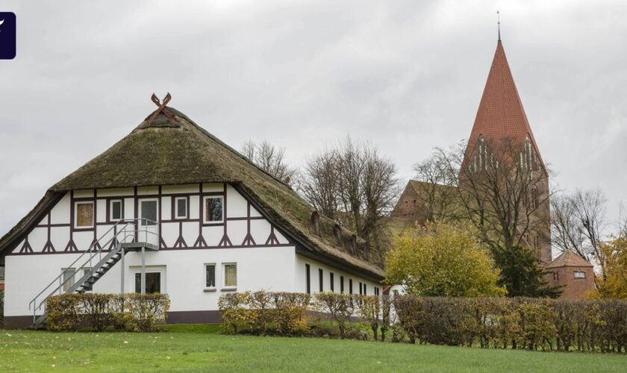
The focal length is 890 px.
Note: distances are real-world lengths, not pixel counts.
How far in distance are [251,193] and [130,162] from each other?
5.31 m

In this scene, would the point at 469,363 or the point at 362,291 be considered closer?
the point at 469,363

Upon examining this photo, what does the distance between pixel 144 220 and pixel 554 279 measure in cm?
4075

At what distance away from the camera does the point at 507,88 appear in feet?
255

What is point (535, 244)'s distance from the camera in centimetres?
7288

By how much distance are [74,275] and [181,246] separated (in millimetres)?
4208

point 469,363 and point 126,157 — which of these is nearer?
point 469,363

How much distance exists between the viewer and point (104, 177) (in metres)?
34.8

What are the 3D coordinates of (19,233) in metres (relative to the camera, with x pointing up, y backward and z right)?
(-1.88, -35.19, -11.68)

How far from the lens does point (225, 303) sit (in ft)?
102

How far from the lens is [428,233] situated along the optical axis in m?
41.7

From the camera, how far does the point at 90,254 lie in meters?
34.6

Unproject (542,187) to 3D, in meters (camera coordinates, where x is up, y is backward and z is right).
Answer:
(-0.08, -65.62, 16.96)

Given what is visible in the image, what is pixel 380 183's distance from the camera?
59500mm

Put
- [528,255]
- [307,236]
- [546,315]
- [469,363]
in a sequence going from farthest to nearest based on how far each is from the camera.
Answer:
[528,255] → [307,236] → [546,315] → [469,363]

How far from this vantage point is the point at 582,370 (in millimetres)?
19516

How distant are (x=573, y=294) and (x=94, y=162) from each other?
4131 cm

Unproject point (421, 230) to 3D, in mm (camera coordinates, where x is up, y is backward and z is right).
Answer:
(-2573, -52156, 6356)

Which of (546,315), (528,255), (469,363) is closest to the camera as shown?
(469,363)

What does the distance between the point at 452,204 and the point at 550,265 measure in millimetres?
10632

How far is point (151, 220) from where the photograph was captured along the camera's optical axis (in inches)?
1350

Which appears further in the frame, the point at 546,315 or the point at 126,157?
the point at 126,157

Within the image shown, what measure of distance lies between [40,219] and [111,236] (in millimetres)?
3027
